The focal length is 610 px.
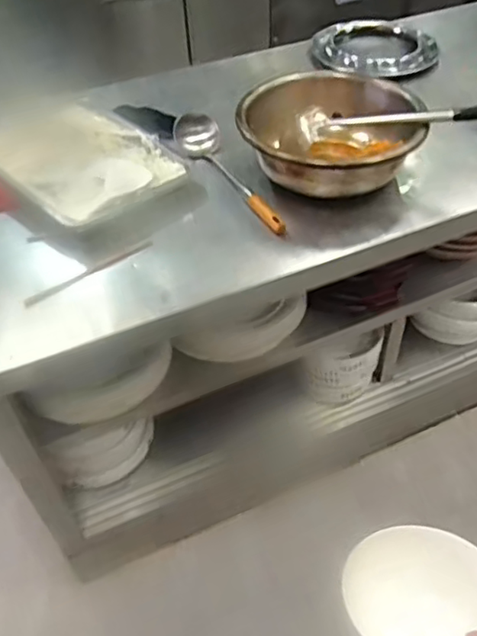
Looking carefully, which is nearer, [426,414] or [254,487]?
[254,487]

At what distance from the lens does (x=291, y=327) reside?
4.446ft

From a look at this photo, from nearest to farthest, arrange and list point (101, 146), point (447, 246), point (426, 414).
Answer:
point (101, 146), point (447, 246), point (426, 414)

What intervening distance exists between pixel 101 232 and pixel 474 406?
1263mm

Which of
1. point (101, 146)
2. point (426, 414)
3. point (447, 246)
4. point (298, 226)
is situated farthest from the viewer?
point (426, 414)

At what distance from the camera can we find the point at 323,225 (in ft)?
3.706

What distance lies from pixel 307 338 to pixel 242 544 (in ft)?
1.829

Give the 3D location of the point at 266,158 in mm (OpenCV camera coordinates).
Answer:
(52, -295, 1128)

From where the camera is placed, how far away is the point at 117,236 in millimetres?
1087

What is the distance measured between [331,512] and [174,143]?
0.978 metres

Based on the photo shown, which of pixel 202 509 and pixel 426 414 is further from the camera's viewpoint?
pixel 426 414

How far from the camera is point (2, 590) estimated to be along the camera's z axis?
6.970 ft

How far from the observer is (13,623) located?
6.922ft

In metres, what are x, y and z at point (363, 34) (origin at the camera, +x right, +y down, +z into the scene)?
(0.334, -0.756, 1.625)

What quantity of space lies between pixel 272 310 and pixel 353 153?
372mm

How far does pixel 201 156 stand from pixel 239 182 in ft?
0.429

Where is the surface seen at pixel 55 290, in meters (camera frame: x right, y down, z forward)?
(-0.311, -0.047, 1.050)

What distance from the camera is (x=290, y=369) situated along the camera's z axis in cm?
144.2

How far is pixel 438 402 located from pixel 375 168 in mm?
883

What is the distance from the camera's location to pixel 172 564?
1498mm

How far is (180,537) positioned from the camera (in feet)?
4.955

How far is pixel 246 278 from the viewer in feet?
3.482

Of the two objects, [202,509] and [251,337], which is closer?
[251,337]
